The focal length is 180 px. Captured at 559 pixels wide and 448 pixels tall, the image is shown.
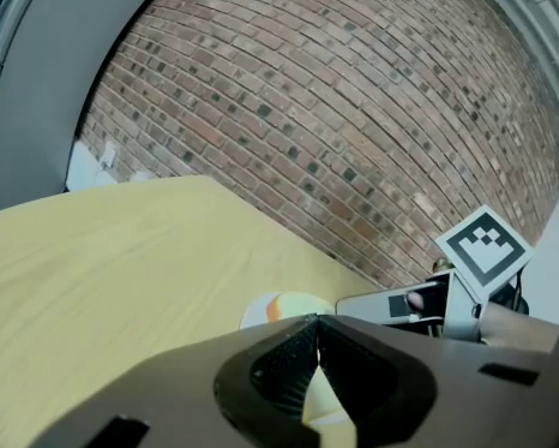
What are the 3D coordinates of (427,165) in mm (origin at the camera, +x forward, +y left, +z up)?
(556, -585, 244)

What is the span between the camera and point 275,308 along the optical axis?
0.212m

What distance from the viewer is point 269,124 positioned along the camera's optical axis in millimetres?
628

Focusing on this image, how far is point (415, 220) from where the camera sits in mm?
627

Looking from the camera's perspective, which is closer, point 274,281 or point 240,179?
point 274,281

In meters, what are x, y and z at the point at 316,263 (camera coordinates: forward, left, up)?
(0.432, -0.088, -0.098)

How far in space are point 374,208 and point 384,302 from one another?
581 millimetres

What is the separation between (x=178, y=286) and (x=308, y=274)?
0.821 feet

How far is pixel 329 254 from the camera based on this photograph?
730 millimetres

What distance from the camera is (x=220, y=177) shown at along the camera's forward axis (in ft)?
2.343

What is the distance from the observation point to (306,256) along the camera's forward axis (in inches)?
17.24

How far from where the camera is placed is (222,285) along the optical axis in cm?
22.0

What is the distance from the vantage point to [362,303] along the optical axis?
168 mm

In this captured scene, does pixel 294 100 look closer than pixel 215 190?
No

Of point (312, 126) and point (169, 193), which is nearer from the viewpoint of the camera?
point (169, 193)

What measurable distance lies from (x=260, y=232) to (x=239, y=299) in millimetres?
209

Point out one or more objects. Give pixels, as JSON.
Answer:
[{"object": "plate", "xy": [287, 311]}]

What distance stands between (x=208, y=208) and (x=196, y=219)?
5.9 cm
